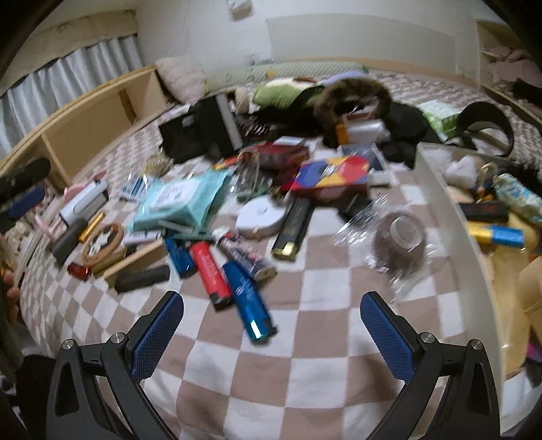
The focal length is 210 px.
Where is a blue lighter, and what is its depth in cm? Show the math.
Position in the image: (249, 306)
Edges: (236, 307), (260, 294)
Apparent size = √((260 - 236)² + (307 - 294)²) = 27 px
True size ≈ 2.1 cm
Depth = focal length × true size / apparent size = 210 × 2.1 / 27 = 16.3 cm
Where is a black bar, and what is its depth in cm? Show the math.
Position in the image: (295, 227)
Edges: (282, 224), (305, 234)
Apparent size = √((305 - 282)² + (234 - 224)²) = 25 px
True size ≈ 2.5 cm
Depth = focal length × true size / apparent size = 210 × 2.5 / 25 = 21.0 cm
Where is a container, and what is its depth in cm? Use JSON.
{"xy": [451, 217], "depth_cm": 13.8}
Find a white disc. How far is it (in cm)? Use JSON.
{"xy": [261, 215], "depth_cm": 21.8}
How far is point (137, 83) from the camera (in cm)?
73.6
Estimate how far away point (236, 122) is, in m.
0.328
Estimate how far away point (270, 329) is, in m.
0.139
